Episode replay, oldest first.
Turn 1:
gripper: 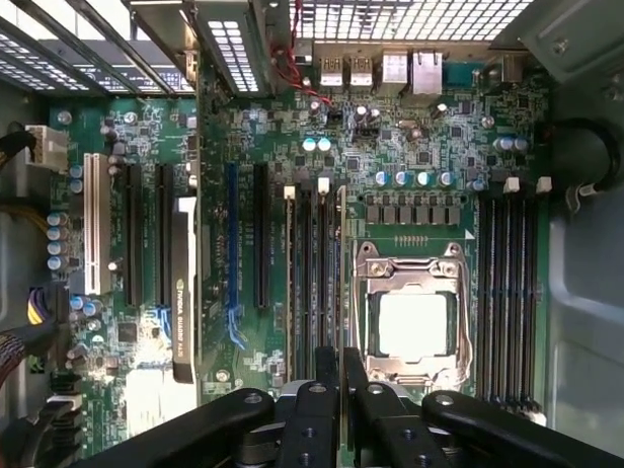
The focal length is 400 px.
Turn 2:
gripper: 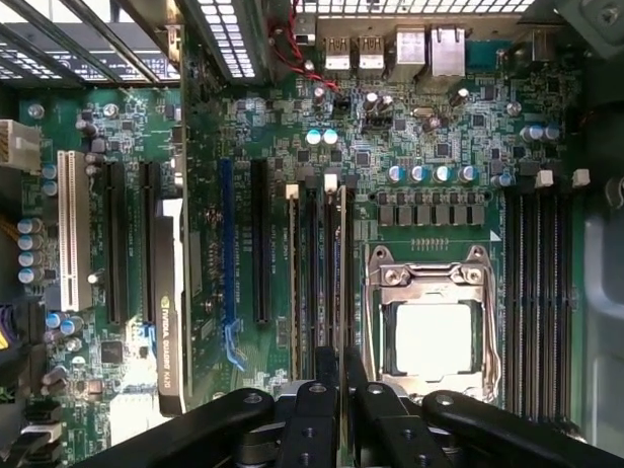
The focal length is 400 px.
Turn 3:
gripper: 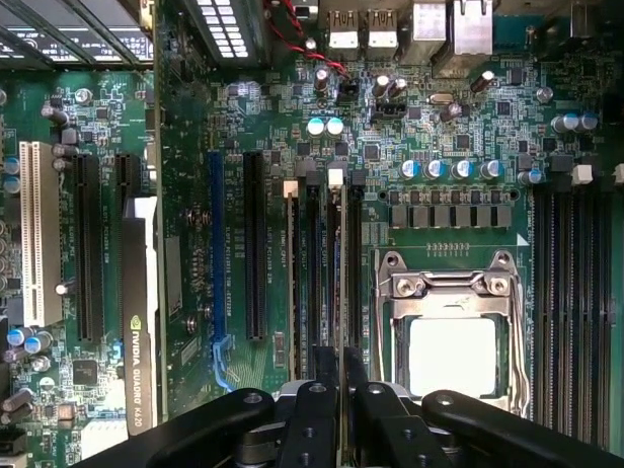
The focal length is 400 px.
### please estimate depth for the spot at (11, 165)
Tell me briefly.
Depth: 18.5 cm.

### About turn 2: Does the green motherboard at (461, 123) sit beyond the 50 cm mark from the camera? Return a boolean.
false

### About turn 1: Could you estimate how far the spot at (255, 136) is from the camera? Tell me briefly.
It's roughly 25.4 cm from the lens.

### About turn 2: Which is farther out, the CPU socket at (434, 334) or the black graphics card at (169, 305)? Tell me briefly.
That's the CPU socket.

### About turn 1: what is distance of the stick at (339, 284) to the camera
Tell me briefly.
Looks like 25.1 cm.

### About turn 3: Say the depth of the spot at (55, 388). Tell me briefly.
19.5 cm, roughly.

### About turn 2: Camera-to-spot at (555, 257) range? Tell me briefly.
About 22.7 cm from the camera.

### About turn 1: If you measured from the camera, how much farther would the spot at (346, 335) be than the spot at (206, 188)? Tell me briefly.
6.3 cm behind.

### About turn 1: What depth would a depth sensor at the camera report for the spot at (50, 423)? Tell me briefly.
Roughly 23.3 cm.

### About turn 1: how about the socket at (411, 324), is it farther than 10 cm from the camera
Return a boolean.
true

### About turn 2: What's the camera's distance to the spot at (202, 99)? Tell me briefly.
It's about 17.5 cm away.

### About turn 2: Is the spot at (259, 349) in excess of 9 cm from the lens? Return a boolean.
true

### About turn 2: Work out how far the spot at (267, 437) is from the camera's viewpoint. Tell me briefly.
Roughly 9.5 cm.

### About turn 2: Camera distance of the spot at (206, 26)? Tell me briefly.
The spot at (206, 26) sits about 15.7 cm away.

